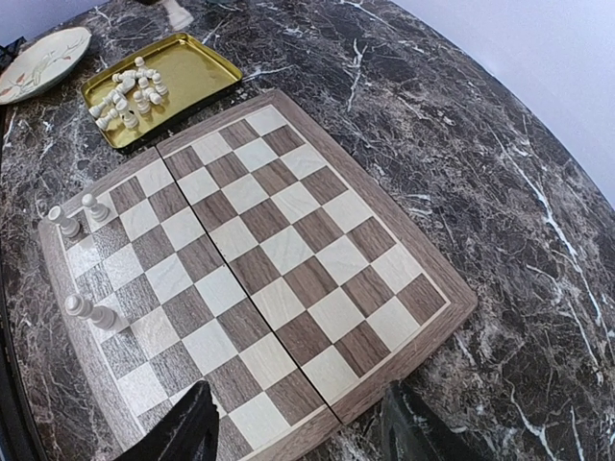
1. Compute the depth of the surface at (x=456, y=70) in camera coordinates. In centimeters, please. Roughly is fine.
Roughly 41 centimeters from the viewpoint.
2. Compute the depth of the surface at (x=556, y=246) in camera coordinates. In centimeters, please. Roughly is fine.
Roughly 29 centimeters from the viewpoint.
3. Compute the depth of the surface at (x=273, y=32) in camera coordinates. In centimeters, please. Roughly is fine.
Roughly 43 centimeters from the viewpoint.
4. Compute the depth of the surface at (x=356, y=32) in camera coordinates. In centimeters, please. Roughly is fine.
Roughly 44 centimeters from the viewpoint.
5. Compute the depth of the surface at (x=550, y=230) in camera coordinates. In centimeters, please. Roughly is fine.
Roughly 30 centimeters from the viewpoint.
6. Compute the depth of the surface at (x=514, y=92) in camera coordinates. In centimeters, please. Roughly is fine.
Roughly 43 centimeters from the viewpoint.
